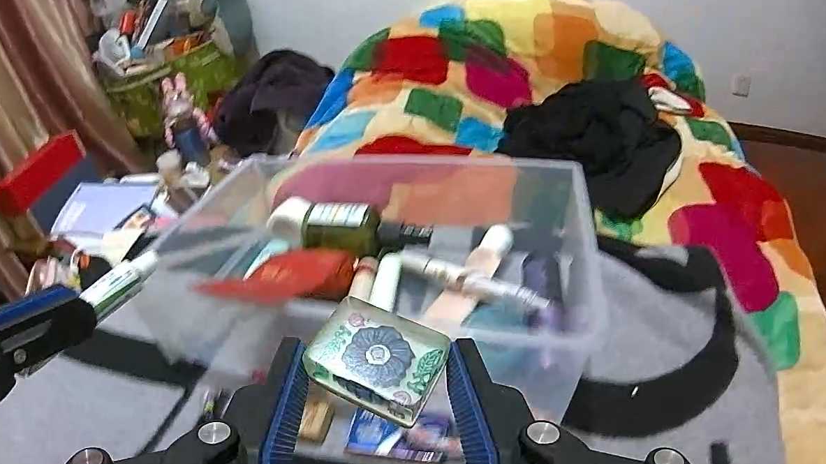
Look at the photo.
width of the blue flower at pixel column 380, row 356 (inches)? 0.7 inches
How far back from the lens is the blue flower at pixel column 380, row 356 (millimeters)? 116 millimeters
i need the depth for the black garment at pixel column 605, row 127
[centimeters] 61.1 centimeters
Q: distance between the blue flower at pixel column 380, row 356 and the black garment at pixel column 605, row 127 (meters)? 0.660 meters
